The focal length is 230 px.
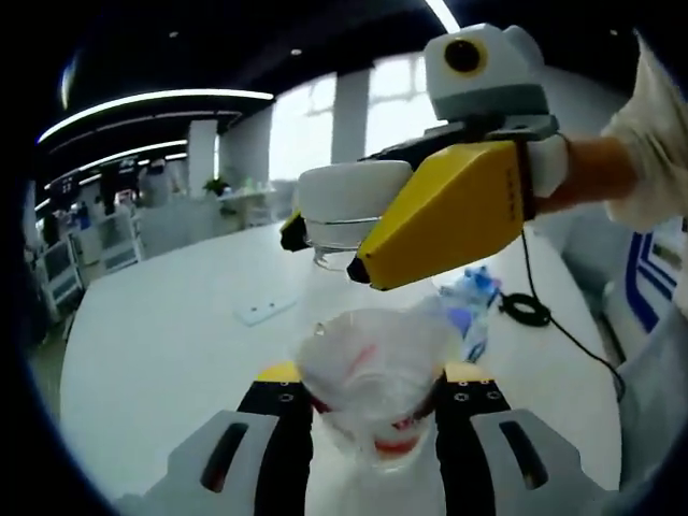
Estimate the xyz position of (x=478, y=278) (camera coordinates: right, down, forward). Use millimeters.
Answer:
(247, 30, 457)

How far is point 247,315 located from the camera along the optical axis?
1.106 ft

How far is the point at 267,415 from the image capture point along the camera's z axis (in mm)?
62

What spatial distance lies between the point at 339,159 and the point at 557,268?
298.1cm

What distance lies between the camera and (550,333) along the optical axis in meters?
0.301

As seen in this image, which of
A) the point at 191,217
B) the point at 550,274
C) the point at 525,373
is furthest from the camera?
the point at 191,217

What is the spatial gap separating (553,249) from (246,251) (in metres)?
1.293

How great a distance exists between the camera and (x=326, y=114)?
2842mm

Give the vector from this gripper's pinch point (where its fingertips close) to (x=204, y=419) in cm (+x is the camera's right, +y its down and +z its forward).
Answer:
(-16.7, 11.2, 2.8)

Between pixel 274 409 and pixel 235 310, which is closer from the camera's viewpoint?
pixel 274 409

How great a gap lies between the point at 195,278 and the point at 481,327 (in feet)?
1.993

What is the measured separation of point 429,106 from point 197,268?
8.701 ft

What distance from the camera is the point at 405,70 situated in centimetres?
201.4

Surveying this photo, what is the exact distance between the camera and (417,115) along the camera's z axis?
7.145 feet

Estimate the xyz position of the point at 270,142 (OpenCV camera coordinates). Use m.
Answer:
(-1.840, -2.358, 3.659)

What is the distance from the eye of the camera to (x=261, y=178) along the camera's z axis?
405.0cm

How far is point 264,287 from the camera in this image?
1.410 feet

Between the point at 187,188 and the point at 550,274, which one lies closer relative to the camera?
the point at 550,274

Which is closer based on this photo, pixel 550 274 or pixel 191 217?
pixel 550 274

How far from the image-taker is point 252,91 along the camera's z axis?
271.8cm

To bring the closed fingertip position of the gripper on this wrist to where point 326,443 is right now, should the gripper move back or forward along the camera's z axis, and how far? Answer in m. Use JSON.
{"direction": "forward", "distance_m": 0.038}

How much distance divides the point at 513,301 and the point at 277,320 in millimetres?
446

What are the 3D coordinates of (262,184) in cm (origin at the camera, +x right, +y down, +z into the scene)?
(-157.7, -123.4, 308.4)

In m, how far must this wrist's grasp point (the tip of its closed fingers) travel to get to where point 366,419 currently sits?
0.051

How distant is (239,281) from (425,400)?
18.62 inches

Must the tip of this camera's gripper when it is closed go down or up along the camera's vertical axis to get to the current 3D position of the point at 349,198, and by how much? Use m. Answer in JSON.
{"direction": "up", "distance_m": 0.068}

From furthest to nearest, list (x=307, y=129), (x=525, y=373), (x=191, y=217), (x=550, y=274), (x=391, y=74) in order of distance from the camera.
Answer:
1. (x=307, y=129)
2. (x=391, y=74)
3. (x=191, y=217)
4. (x=550, y=274)
5. (x=525, y=373)
